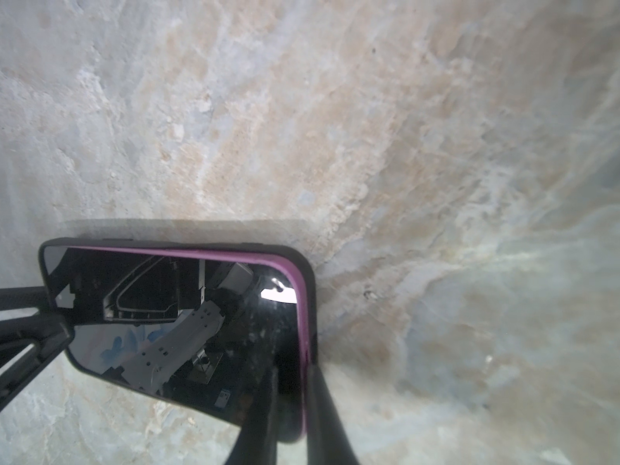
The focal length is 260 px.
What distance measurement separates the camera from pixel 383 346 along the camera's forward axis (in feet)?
0.325

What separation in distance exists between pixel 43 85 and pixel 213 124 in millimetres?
99

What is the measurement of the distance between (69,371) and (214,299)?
0.150m

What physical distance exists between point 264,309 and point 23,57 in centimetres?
16.7

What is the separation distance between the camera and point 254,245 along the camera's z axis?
4.08 inches

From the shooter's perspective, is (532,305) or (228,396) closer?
(532,305)

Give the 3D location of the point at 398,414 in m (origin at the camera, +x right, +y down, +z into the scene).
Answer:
(0.034, 0.066, 0.103)

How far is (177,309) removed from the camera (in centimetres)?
10.9

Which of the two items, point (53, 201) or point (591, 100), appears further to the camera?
point (53, 201)

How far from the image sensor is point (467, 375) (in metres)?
0.093

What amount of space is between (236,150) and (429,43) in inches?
2.72

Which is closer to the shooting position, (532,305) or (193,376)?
(532,305)

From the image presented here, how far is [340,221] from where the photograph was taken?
0.308 feet

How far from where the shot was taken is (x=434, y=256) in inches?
3.46

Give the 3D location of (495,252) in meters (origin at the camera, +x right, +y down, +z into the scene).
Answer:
(0.056, 0.006, 0.083)

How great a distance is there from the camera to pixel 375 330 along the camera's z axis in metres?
0.099

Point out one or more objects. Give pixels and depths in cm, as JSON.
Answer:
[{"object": "black phone case", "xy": [312, 281], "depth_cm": 9.9}]

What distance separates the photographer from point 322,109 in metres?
0.088
